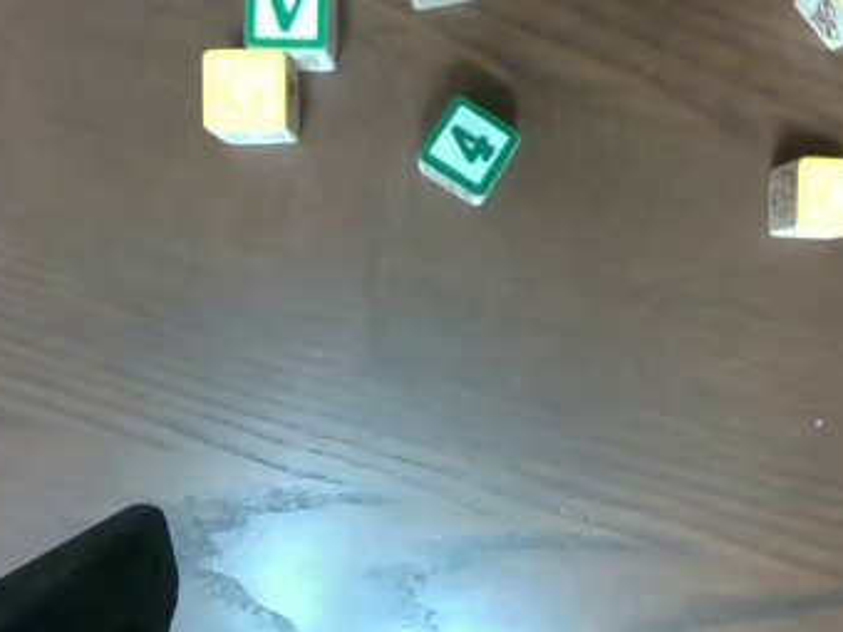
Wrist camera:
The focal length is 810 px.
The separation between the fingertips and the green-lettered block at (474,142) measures 9.0 in.
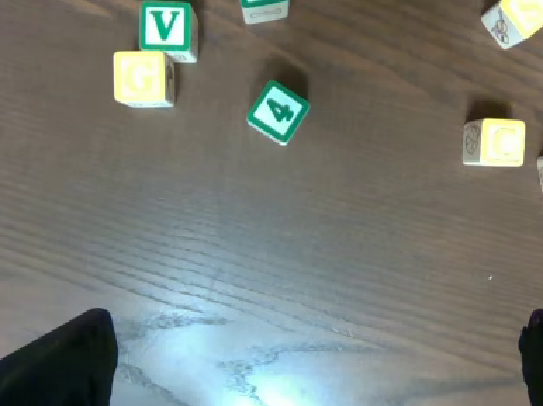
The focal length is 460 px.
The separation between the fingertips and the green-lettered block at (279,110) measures 8.0 in.
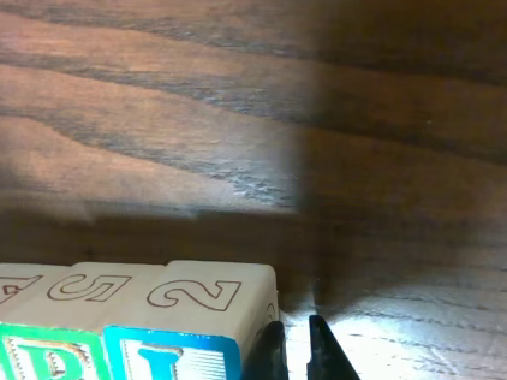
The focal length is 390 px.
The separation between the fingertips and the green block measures 2.0 in.
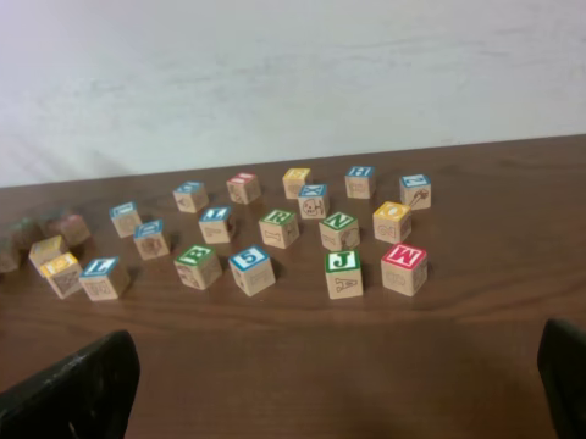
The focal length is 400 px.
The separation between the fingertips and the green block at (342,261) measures 9.7 in.
